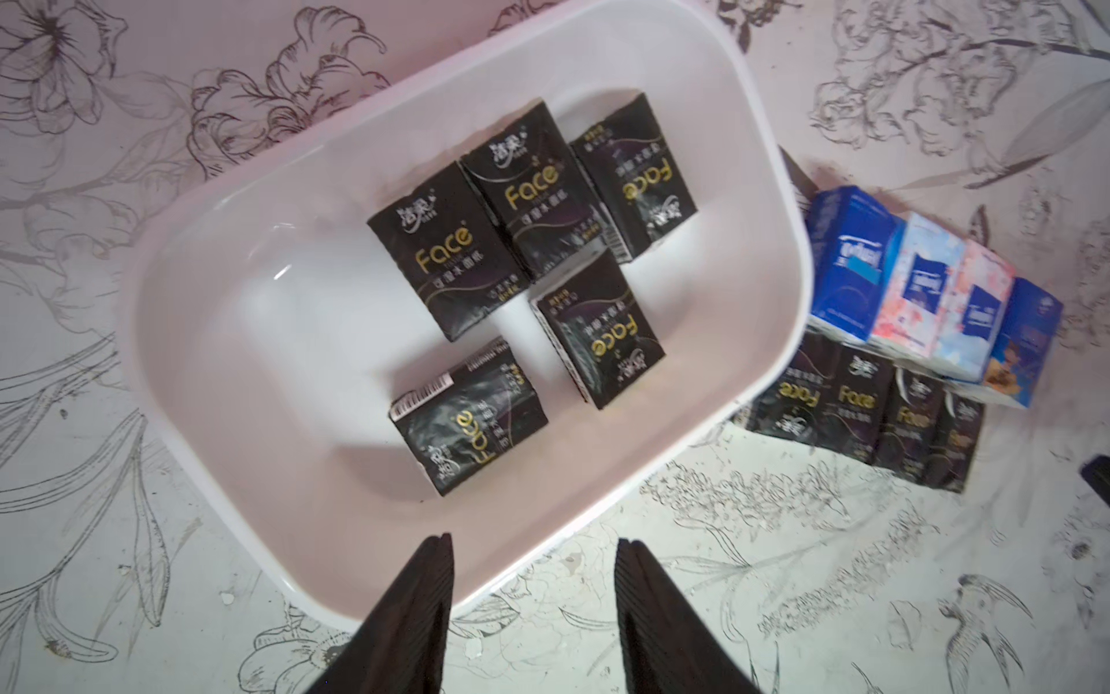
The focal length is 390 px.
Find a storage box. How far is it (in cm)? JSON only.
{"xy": [252, 336], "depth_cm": 18.0}
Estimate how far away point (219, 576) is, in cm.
18.8
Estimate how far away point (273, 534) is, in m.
0.137
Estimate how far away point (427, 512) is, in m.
0.197
